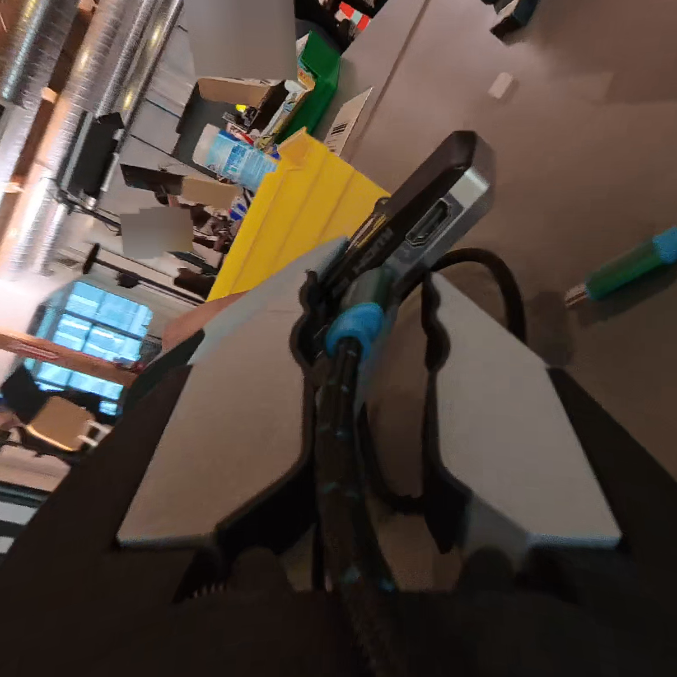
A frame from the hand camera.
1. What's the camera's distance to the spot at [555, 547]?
Approximately 0.061 m.
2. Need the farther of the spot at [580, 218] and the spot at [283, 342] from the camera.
The spot at [580, 218].
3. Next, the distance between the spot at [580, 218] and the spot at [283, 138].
Approximately 1.049 m.
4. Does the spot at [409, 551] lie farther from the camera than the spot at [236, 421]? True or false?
True.
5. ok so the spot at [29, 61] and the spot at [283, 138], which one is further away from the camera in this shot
The spot at [29, 61].
